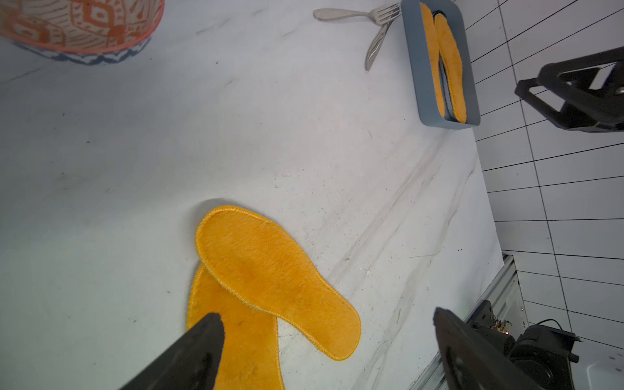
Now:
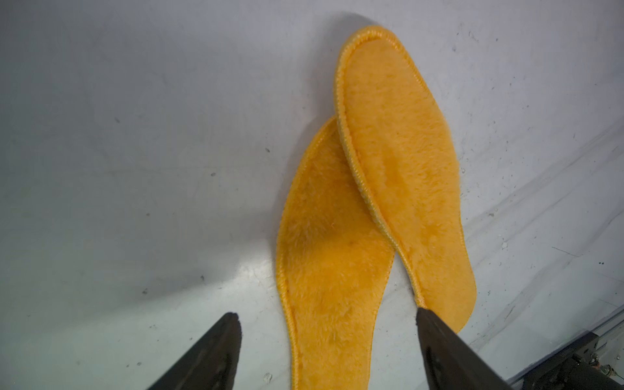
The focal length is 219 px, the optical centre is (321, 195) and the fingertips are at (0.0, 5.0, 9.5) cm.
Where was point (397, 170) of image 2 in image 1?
[252, 270]
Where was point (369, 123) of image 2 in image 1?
[224, 256]
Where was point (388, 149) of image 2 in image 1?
[242, 263]
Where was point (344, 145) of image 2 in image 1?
[211, 274]
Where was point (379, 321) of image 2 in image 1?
[286, 366]
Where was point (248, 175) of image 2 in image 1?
[159, 311]
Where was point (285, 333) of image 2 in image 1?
out of view
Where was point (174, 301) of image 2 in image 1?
out of view
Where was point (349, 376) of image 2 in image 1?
out of view
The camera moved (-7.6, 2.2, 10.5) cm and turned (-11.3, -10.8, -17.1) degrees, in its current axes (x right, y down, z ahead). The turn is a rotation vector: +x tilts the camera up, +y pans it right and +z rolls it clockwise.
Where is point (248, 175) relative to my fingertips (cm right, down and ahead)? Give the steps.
In image 1: (159, 311)
Lens distortion: small
With the camera's turn undone = (159, 311) rotated by (11.3, 10.8, 17.1) degrees = (206, 214)
Disparity in x = 206 - 248 = -42 px
Pixels from centre = 206 - 321 = -115 px
Depth = (focal length * move right - pixels from centre * move ahead) / disparity = (219 * (-7.6) - (-115) * 10.5) / (-42) = (-1664.4 - (-1207.5)) / (-42) = -456.9 / (-42) = 10.9 cm
Right of the camera = (x - centre x) * depth / focal length = (248 - 321) * 10.9 / 219 = -3.6 cm
Down from the camera = (y - centre y) * depth / focal length = (175 - 195) * 10.9 / 219 = -1.0 cm
From the fingertips = (right, down, depth) - fingertips = (-3.6, -1.0, 10.9) - (0.0, 5.0, 9.5) = (-3.6, -6.0, 1.4) cm
Would closing now pinch that exact spot? no
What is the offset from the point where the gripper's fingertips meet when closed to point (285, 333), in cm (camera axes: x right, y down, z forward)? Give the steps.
In image 1: out of view, so can't triangulate
Depth ~ 14.0 cm
Right of the camera ~ -2.3 cm
Down from the camera ~ 8.3 cm
From the fingertips = (right, down, depth) - fingertips = (-2.3, 8.3, 14.0) - (0.0, 5.0, 9.5) = (-2.3, 3.3, 4.5) cm
Would closing now pinch that exact spot? no
